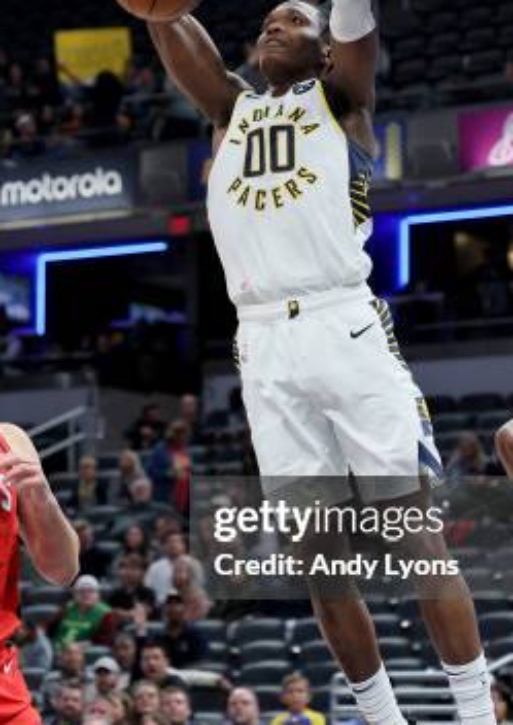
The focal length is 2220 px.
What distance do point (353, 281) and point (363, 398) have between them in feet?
1.20

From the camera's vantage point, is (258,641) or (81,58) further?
(81,58)

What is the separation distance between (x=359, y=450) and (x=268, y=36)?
4.41 feet

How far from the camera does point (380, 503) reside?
644 cm

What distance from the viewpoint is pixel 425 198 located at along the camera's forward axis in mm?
23488

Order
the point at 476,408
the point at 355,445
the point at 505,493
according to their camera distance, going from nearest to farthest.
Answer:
the point at 355,445 < the point at 505,493 < the point at 476,408

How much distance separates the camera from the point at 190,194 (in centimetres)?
2326

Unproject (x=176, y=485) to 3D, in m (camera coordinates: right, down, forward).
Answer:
(-0.69, 1.06, 19.18)

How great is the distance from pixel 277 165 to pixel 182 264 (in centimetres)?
2189

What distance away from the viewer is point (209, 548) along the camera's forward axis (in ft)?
52.1

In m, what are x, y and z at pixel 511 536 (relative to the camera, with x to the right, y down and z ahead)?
(1.67, 1.14, 14.53)

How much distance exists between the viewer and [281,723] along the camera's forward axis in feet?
42.9

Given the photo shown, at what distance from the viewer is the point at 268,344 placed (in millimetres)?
6543

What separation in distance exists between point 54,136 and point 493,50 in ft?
15.9

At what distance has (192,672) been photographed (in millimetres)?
15114

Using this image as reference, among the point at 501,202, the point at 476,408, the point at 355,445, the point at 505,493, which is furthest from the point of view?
the point at 501,202

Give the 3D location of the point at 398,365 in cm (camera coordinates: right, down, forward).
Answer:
(42, 1, 657)

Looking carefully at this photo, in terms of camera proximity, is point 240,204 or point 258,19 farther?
point 258,19

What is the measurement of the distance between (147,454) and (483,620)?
6021 millimetres

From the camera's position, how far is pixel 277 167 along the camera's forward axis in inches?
258

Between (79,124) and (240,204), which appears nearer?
(240,204)

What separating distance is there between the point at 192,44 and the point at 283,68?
296 millimetres

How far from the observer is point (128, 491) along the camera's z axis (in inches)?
760
